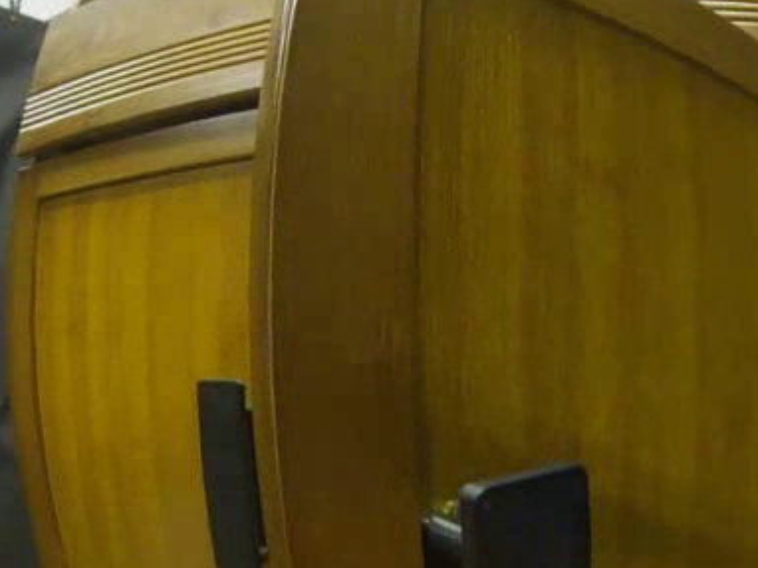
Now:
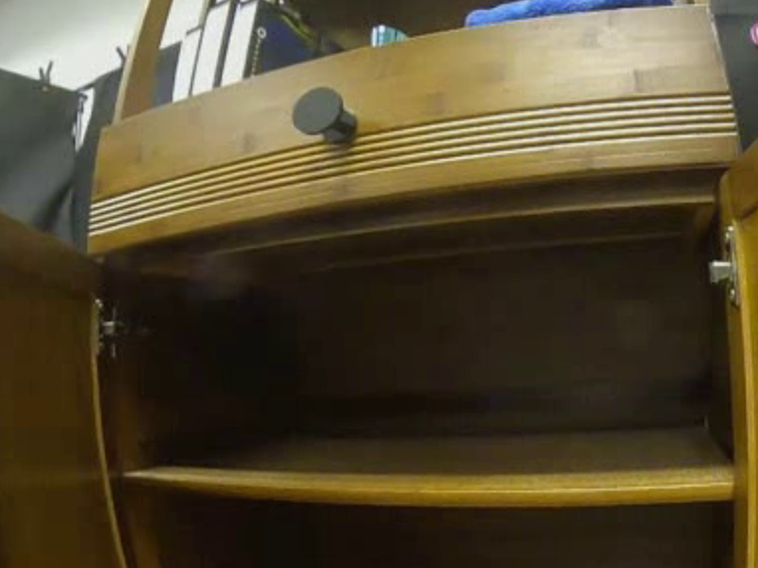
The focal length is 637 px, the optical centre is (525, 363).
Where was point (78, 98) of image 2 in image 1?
[49, 25]
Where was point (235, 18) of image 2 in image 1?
out of view
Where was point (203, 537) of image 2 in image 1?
hidden
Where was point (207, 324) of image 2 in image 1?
hidden
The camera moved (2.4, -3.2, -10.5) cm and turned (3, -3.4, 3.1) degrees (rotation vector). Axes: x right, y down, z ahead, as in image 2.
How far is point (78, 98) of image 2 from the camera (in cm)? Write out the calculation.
Match in image 1: (49, 25)
Lens distortion: too large to triangulate
Depth by eye ≈ 123.2 cm
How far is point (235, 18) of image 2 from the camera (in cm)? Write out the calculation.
Match in image 1: out of view, so can't triangulate
Depth by eye ≈ 59.6 cm
